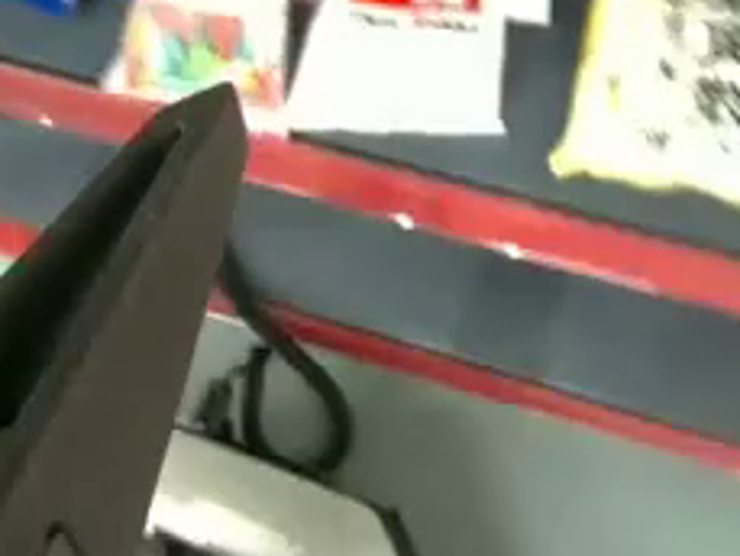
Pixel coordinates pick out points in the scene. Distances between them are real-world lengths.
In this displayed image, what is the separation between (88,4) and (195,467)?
47.8 centimetres

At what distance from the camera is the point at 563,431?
1.088 meters

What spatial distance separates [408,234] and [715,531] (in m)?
0.420

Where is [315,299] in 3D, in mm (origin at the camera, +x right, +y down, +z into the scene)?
(-49, 19, 1076)

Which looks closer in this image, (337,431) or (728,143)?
(728,143)

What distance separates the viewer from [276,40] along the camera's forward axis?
0.690 m

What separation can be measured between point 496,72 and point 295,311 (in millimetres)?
479

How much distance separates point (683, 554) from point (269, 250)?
1.656 feet

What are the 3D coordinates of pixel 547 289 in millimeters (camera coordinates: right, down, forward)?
(172, 12, 1022)

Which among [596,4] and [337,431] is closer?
[596,4]

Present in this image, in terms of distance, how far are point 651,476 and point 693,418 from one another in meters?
0.115

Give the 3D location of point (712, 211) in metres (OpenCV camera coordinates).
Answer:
(0.206, -0.038, 0.620)

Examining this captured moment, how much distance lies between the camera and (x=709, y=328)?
978mm

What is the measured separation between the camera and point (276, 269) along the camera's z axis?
109.1cm

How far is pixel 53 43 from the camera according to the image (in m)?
0.743

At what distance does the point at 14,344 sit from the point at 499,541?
1.038 metres

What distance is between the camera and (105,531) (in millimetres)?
96

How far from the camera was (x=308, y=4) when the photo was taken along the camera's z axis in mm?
692

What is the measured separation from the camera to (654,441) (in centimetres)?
100.5

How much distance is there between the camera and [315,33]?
0.681m
